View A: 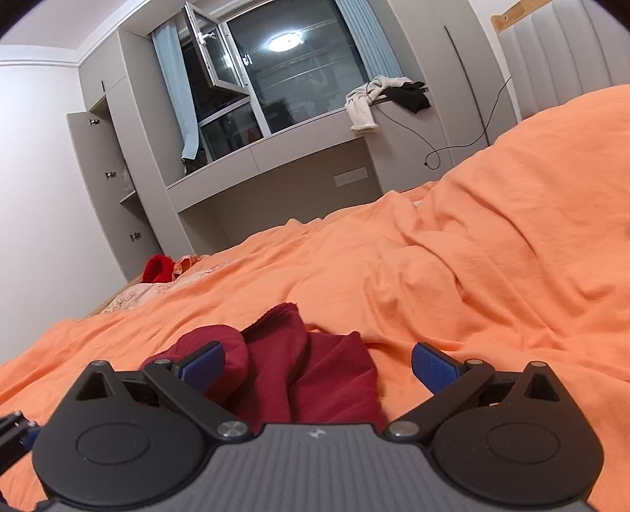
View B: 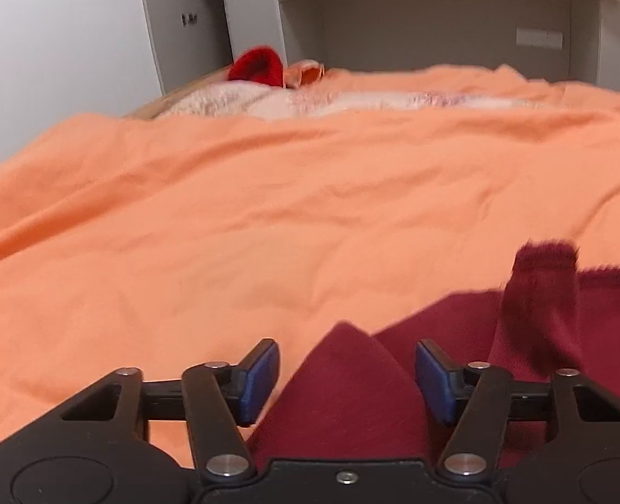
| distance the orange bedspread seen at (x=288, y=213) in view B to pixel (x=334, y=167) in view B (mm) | 79 |
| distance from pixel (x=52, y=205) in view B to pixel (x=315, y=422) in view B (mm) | 363 |
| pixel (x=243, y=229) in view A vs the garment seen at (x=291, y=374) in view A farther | pixel (x=243, y=229) in view A |
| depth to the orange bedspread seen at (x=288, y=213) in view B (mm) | 336 |
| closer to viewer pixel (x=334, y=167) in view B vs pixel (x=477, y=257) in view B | pixel (x=477, y=257) in view B |
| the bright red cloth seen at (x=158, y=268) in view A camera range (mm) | 1307 |
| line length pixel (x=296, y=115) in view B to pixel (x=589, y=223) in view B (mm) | 587 |
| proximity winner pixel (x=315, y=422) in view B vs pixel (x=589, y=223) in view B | pixel (x=315, y=422) in view B |
